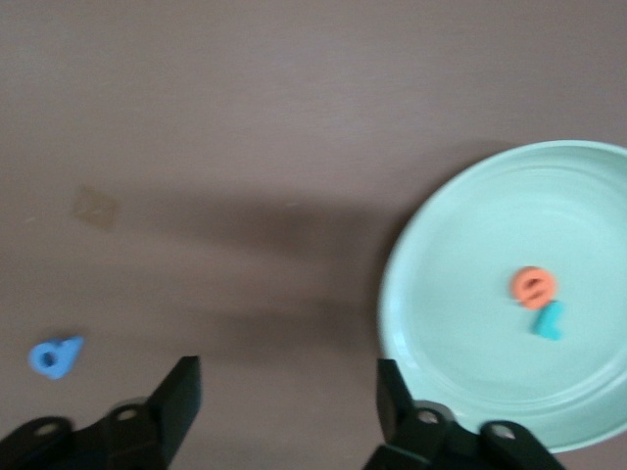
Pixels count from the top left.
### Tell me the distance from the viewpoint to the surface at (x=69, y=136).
Somewhere near 239 mm.

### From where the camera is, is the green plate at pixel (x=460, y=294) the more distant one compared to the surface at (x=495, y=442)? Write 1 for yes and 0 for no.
1

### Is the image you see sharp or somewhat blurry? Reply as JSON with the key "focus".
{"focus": "somewhat blurry"}

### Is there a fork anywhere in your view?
No, there is no fork in view.

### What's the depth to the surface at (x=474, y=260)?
Roughly 239 mm.

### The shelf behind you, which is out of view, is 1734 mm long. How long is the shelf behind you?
The shelf behind you is 1734 mm long.

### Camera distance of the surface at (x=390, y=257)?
Close to 248 mm.

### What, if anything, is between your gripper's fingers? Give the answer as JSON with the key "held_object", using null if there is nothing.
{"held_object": null}

